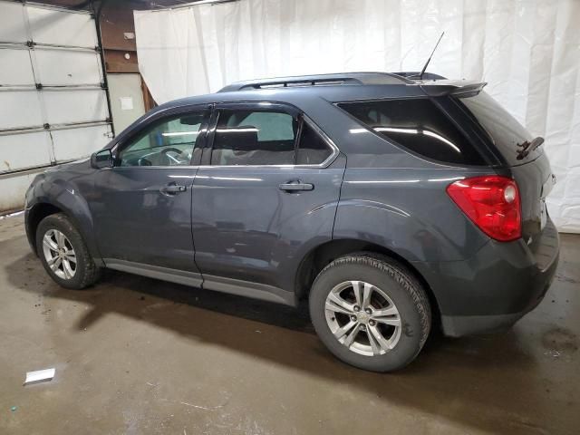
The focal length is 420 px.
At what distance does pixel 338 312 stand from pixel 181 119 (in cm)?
168

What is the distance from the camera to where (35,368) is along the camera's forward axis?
8.34 ft

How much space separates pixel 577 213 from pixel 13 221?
6.85 m

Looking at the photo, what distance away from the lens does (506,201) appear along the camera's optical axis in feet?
6.20

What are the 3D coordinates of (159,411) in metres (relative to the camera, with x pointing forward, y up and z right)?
(2.15, -1.00, -0.67)

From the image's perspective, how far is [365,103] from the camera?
7.32ft

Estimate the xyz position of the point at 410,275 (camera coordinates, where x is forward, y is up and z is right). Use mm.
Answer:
(2160, -297, 621)

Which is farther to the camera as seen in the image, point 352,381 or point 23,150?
point 23,150

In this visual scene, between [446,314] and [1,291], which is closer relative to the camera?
[446,314]

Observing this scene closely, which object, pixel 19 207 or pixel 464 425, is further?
pixel 19 207

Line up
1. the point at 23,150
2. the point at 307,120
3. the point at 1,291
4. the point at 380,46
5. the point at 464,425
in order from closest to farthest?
the point at 464,425 < the point at 307,120 < the point at 1,291 < the point at 380,46 < the point at 23,150

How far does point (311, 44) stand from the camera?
5027 millimetres

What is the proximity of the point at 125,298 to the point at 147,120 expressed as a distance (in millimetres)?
1435

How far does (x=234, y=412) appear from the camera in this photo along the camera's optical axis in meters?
2.12

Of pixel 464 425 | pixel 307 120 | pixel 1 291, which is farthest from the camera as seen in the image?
pixel 1 291

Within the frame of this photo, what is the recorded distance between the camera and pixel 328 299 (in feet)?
7.73

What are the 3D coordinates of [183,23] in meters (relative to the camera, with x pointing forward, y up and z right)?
(5.89, 2.74, -1.50)

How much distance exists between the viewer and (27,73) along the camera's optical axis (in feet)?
20.0

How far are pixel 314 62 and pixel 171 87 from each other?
2.39 meters

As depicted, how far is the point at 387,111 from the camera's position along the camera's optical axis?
2.17 meters

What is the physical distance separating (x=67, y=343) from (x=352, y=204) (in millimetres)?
2116

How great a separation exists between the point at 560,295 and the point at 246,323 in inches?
90.9

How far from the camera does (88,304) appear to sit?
3.29 metres
